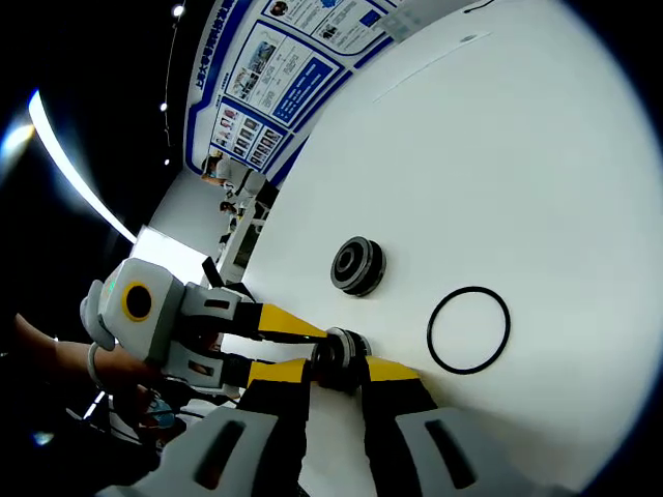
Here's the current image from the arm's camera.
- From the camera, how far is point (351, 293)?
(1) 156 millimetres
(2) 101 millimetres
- 1
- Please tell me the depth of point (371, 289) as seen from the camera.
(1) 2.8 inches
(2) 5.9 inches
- 2
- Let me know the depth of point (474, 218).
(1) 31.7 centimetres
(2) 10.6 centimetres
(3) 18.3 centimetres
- 2
